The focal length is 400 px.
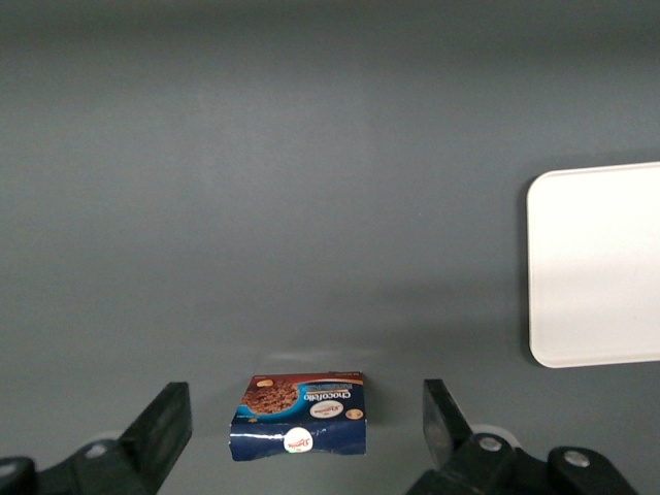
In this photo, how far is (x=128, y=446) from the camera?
114 mm

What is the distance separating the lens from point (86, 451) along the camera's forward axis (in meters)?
0.103

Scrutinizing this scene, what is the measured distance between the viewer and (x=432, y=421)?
0.133 meters

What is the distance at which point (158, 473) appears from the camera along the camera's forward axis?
12.2 centimetres

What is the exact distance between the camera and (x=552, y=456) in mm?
97

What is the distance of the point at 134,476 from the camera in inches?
3.40

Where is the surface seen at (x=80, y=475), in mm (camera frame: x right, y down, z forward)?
(-59, 53, 94)

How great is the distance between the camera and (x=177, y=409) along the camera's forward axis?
0.451 ft

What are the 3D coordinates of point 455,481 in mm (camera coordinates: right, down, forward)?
(26, 48, 83)

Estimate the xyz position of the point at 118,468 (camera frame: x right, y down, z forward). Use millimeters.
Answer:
(-50, 51, 93)

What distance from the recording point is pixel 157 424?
4.78 inches

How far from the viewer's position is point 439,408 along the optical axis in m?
0.125
